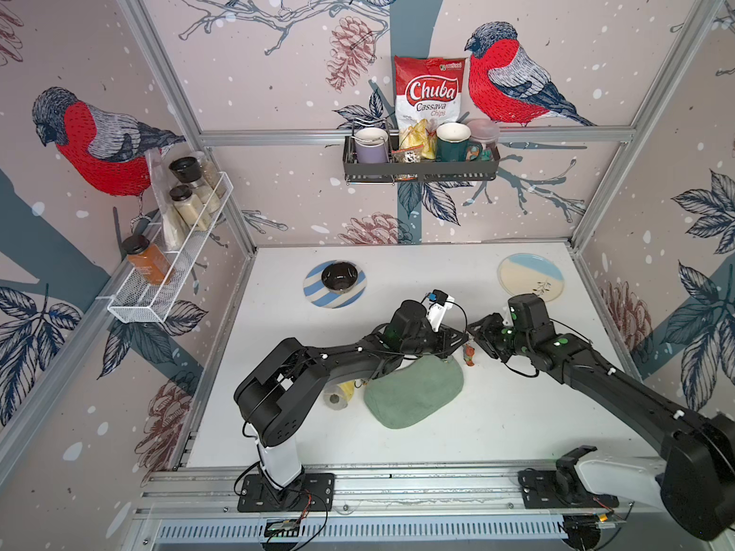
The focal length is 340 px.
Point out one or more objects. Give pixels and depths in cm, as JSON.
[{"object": "red Chuba chips bag", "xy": [426, 88], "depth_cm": 79.1}, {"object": "orange spice jar", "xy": [142, 253], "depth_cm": 65.9}, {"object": "clear plastic bag", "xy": [160, 167], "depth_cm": 74.5}, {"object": "yellow snack packet", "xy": [419, 134], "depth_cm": 84.8}, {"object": "tall black lid spice jar", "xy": [189, 171], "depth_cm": 79.4}, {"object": "pink lidded jar", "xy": [484, 133], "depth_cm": 85.9}]
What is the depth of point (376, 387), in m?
0.867
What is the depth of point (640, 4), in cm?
75.2
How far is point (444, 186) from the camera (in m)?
1.138
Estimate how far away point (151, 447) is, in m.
0.778
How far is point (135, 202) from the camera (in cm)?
75.8
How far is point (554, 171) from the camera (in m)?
1.098
